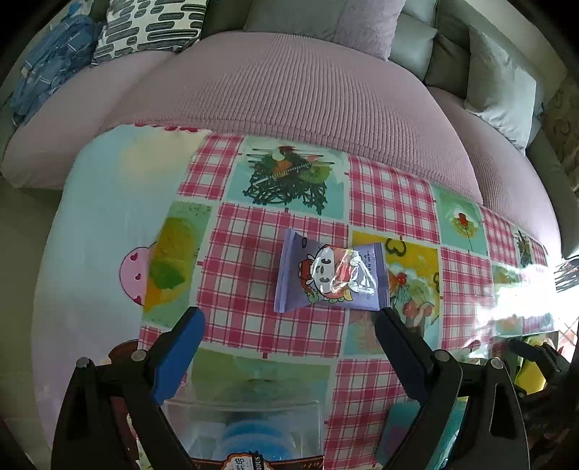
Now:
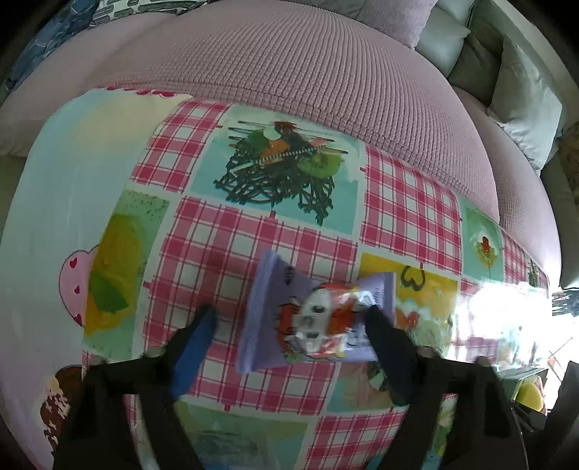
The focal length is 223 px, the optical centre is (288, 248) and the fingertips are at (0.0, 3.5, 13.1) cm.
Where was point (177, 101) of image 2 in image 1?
[202, 136]
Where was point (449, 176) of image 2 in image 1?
[423, 169]
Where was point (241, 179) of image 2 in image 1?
[261, 188]
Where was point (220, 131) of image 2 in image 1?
[241, 157]
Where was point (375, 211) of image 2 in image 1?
[359, 202]
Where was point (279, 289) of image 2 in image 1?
[298, 252]
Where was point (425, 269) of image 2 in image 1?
[404, 240]
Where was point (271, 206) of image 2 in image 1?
[284, 204]
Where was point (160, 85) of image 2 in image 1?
[181, 121]
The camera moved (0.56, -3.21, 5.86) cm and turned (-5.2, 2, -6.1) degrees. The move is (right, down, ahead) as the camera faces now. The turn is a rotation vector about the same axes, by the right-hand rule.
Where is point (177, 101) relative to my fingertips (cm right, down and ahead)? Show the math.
Same point in image 1: (202, 136)
Lens distortion: too large to triangulate
Depth ≈ 14.7 cm
Right of the camera ≈ -9.8 cm
Down from the camera ≈ -13.0 cm
Offset = (right, down, depth) - fingertips = (-9.8, -13.0, 14.7) - (0.0, 3.5, 13.1) = (-9.8, -16.5, 1.6) cm
Would closing now pinch that exact spot? no
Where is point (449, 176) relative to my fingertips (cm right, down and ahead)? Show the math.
Same point in image 1: (423, 169)
Lens distortion: too large to triangulate
Depth ≈ 21.1 cm
Right of the camera ≈ 19.9 cm
Down from the camera ≈ -8.9 cm
Offset = (right, down, depth) - fingertips = (19.9, -8.9, 21.1) - (0.0, 3.5, 13.1) = (19.9, -12.4, 8.0) cm
Would closing now pinch that exact spot? no
